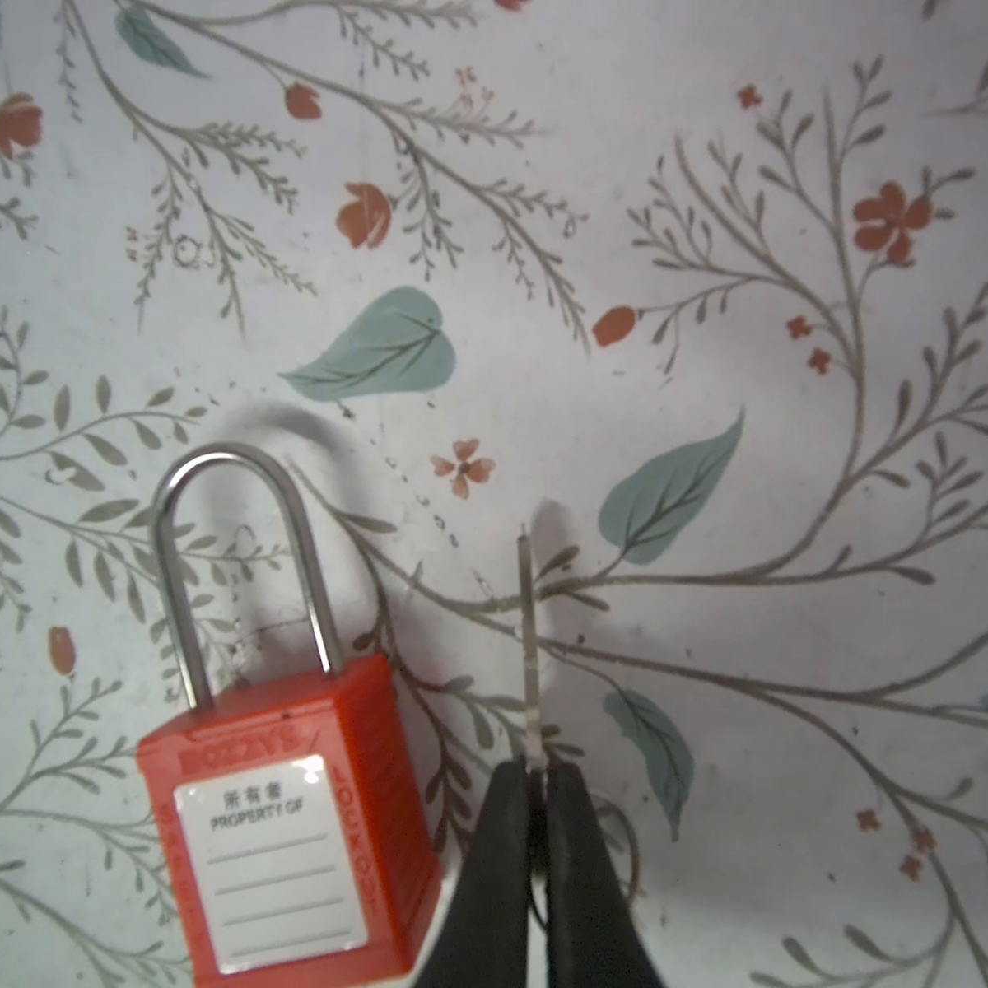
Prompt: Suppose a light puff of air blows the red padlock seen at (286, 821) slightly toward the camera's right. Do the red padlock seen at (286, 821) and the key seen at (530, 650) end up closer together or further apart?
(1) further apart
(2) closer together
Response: 2

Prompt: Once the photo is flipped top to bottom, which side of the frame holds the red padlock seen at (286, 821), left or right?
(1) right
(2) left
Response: 2

